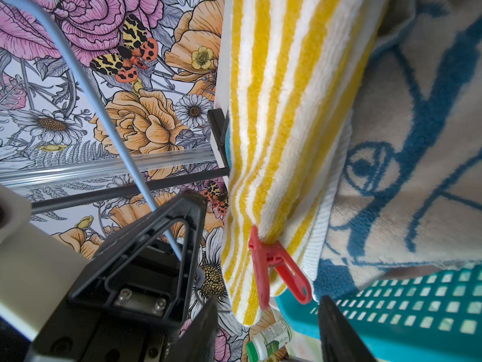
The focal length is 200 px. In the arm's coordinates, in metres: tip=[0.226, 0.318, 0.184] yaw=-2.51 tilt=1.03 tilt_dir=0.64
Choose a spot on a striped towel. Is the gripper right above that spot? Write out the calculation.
Striped towel: at (302, 43)
Where the gripper would land: (368, 245)
Offset right in the picture ~ -0.023 m
Offset up in the picture ~ 0.100 m
Picture right, in the arm's axes = (cos(yaw), sin(yaw)) = (cos(-2.51), sin(-2.51)) = (-0.807, -0.590)
Picture up, in the arm's axes = (-sin(yaw), cos(yaw)) = (0.590, -0.807)
Move = offset right * picture right + offset up * picture up = -0.023 * (-0.807, -0.590) + 0.100 * (0.590, -0.807) = (0.078, -0.067) m
New position = tip + move = (0.226, 0.318) + (0.078, -0.067) = (0.304, 0.251) m
Length of the move = sqrt(0.078**2 + (-0.067)**2) = 0.103 m
Lined up (within 0.02 m)? 0.103 >= 0.02, so no
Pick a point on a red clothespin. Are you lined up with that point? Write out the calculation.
Red clothespin: at (270, 255)
Where the gripper would land: (368, 245)
Offset right in the picture ~ -0.028 m
Offset up in the picture ~ -0.003 m
Picture right, in the arm's axes = (cos(yaw), sin(yaw)) = (cos(-2.51), sin(-2.51)) = (-0.807, -0.590)
Picture up, in the arm's axes = (-sin(yaw), cos(yaw)) = (0.590, -0.807)
Move = offset right * picture right + offset up * picture up = -0.028 * (-0.807, -0.590) + (-0.003) * (0.590, -0.807) = (0.021, 0.019) m
New position = tip + move = (0.226, 0.318) + (0.021, 0.019) = (0.247, 0.337) m
Length of the move = sqrt(0.021**2 + 0.019**2) = 0.028 m
Lined up (within 0.02 m)? 0.028 >= 0.02, so no
